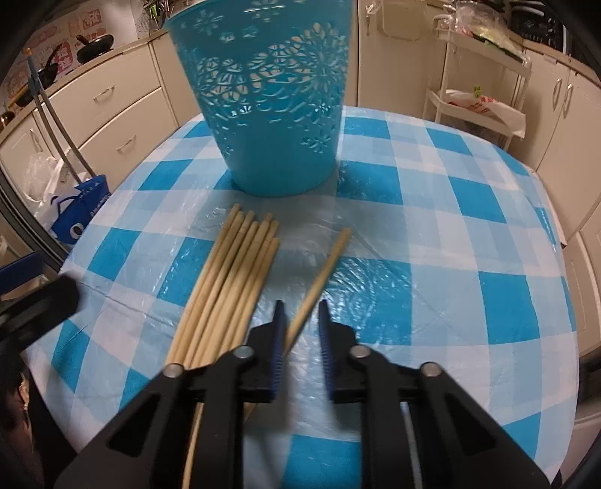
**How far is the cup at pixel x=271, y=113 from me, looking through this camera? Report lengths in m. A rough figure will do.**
0.12 m or so.

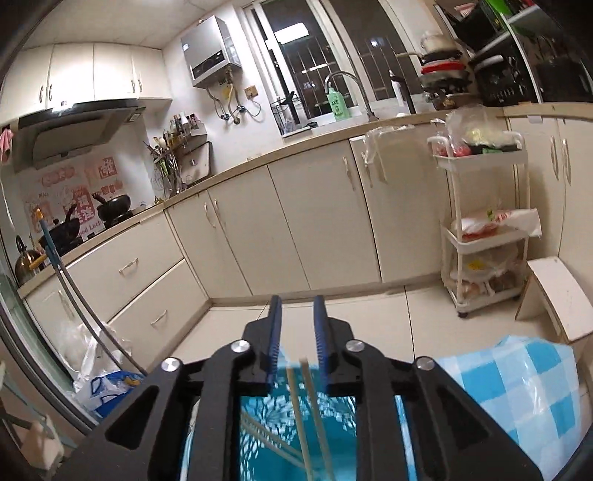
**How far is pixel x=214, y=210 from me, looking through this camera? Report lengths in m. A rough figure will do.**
1.15 m or so.

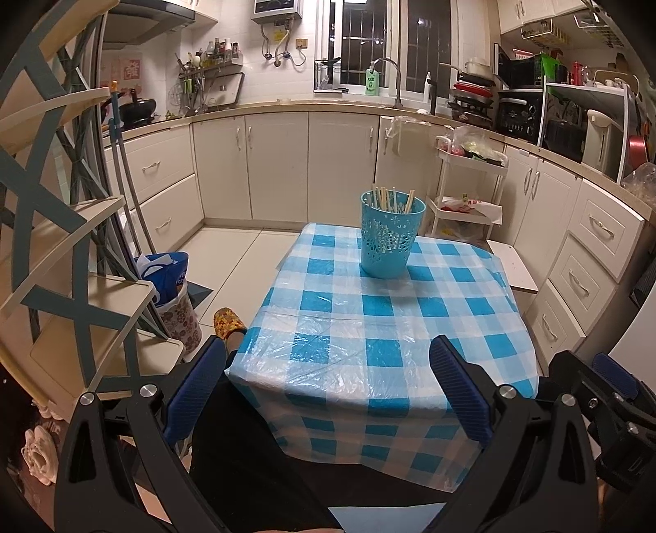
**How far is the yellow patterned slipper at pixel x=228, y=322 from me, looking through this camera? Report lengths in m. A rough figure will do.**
0.84 m or so.

